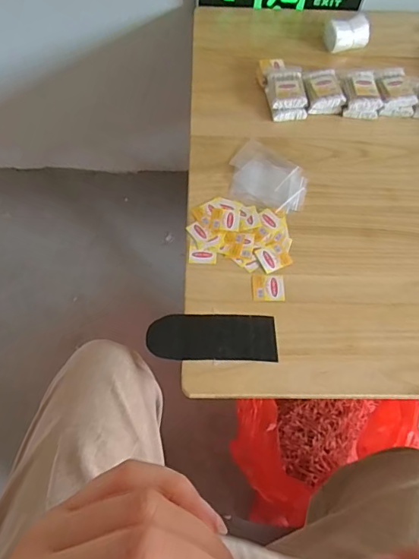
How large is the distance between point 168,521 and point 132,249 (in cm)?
108.3

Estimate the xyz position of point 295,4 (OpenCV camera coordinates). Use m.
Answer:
(0.170, -0.543, 0.866)

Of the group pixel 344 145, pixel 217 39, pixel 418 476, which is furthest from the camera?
pixel 217 39

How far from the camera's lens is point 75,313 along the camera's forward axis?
3.740ft

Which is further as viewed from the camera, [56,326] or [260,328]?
[56,326]

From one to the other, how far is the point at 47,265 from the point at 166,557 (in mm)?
1145

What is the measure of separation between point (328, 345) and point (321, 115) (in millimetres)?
410

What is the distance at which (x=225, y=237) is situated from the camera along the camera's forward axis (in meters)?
0.642

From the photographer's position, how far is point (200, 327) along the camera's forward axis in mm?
584

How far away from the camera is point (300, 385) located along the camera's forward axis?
0.552 metres

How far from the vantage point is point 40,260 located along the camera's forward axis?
1.186m

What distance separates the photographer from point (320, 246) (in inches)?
25.32

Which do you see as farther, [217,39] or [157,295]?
[157,295]

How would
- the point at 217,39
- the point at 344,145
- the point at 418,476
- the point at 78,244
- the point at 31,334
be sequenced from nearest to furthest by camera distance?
the point at 418,476, the point at 344,145, the point at 217,39, the point at 31,334, the point at 78,244

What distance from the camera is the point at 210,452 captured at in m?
0.953

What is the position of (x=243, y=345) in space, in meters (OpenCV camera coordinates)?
(0.044, 0.086, 0.570)

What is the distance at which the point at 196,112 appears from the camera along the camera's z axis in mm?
740

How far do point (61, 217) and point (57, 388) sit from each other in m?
0.811

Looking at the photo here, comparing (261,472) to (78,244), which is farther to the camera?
(78,244)

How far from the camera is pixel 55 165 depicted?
1301 millimetres

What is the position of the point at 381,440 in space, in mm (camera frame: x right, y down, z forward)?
(301, 283, 769)

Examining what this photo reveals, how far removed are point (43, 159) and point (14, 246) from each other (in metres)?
0.284

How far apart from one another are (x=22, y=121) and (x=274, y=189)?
887mm
